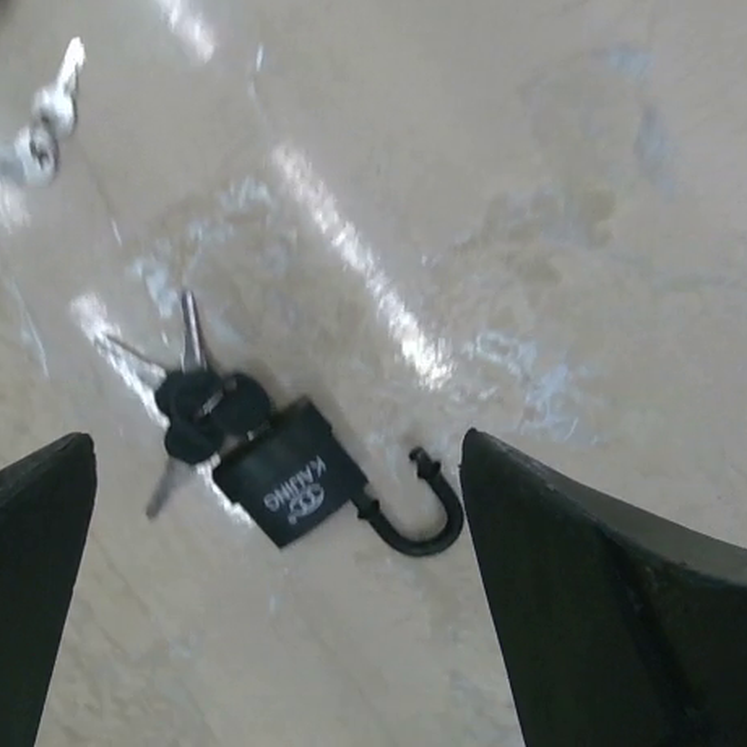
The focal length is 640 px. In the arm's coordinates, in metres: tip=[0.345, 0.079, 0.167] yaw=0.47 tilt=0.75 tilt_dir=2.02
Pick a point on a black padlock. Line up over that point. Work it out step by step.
Black padlock: at (296, 487)
Going straight down, the gripper lands at: (274, 363)
Gap right in the picture ≈ 0.010 m
Gap up in the picture ≈ -0.052 m
Picture right, in the arm's axes = (cos(yaw), sin(yaw)) = (cos(0.47), sin(0.47)) = (0.892, 0.453)
Picture up, in the arm's axes = (-sin(yaw), cos(yaw)) = (-0.453, 0.892)
Move = gap right × picture right + gap up × picture up = 0.010 × (0.892, 0.453) + (-0.052) × (-0.453, 0.892) = (0.032, -0.042) m
Goal = tip + move = (0.345, 0.079) + (0.032, -0.042) = (0.377, 0.037) m
Distance to move = √(0.032² + (-0.042)²) = 0.053 m
Lined up before the move (within 0.02 m)? 0.053 ≥ 0.02, so no
